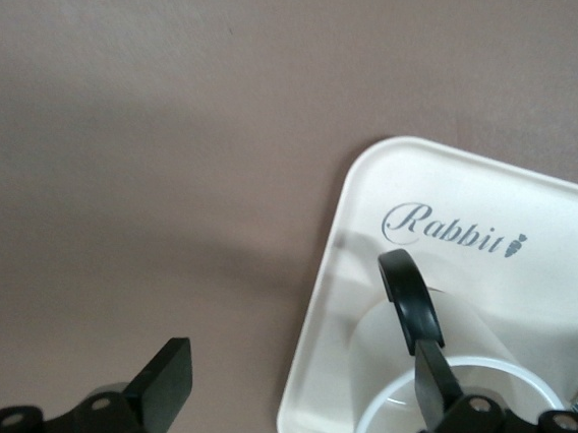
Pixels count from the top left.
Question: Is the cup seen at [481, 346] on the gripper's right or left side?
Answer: Easy: right.

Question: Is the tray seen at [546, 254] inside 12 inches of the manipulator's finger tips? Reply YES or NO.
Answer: YES

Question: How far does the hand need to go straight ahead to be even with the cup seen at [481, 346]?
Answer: It's 0.3 inches.

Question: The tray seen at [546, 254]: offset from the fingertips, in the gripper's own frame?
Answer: Move the gripper 5.6 inches to the right, 1.2 inches up and 3.0 inches forward.

